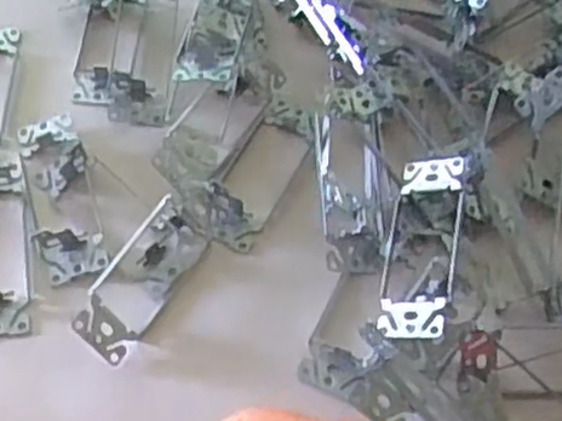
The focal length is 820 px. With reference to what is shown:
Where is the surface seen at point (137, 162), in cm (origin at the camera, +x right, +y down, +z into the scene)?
(-8.3, -2.8, 46.8)

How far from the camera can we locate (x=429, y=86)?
0.50 m

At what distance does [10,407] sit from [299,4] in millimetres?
298

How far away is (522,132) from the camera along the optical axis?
1.600 feet

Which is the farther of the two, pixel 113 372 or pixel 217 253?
pixel 217 253

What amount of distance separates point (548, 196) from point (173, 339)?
0.735 ft

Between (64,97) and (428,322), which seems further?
(64,97)

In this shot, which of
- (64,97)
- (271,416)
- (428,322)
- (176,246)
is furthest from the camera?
(64,97)

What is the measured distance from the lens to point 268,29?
0.53 metres

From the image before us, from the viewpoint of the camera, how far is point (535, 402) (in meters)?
0.41

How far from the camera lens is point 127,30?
0.52 m

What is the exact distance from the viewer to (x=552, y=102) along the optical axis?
0.47m

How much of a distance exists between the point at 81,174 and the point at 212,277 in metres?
0.10

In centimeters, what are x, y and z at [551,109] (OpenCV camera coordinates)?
(15.4, -5.7, 47.6)

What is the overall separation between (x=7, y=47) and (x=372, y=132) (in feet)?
0.77

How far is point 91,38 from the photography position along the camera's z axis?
20.31 inches

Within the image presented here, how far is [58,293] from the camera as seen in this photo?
427mm

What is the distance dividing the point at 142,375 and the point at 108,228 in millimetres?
93

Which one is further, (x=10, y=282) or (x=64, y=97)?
(x=64, y=97)

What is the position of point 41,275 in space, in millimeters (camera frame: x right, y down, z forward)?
(-128, 35, 431)

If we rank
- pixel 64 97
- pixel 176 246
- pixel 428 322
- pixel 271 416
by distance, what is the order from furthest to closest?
pixel 64 97, pixel 176 246, pixel 428 322, pixel 271 416

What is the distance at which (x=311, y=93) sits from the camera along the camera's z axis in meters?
0.51

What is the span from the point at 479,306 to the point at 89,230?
0.21 metres
